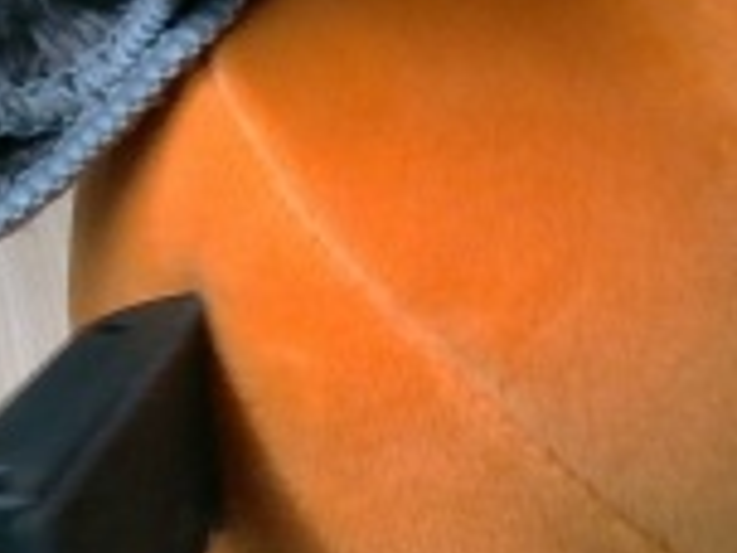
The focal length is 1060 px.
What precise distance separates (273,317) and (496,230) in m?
0.020

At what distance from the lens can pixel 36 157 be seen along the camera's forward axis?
10.2cm

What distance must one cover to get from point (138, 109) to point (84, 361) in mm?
30

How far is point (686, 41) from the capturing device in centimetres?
8.5

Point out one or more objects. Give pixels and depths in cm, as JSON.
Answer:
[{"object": "orange ball", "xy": [579, 303], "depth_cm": 8.8}]

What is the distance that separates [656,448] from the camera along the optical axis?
8.7cm

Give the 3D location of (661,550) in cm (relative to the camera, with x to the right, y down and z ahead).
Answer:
(2.5, 2.4, 8.9)

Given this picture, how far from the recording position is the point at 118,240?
96 mm

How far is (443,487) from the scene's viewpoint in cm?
9.2

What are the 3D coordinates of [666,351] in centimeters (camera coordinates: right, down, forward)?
(2.5, 0.6, 8.8)

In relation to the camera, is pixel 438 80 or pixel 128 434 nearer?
pixel 128 434

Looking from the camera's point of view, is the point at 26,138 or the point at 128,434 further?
the point at 26,138

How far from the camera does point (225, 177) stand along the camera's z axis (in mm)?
96

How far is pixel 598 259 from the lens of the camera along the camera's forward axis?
0.089 meters

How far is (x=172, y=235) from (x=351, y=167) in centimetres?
1.7

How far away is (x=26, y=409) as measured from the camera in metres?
0.075

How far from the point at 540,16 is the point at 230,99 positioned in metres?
0.030
